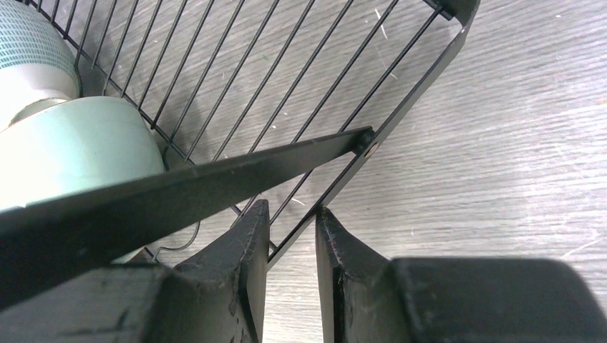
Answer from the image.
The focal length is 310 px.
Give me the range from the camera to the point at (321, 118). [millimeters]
Around 176mm

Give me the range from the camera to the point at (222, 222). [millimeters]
Around 225mm

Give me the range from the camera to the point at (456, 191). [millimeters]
Around 159mm

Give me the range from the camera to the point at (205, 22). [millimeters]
Around 196mm

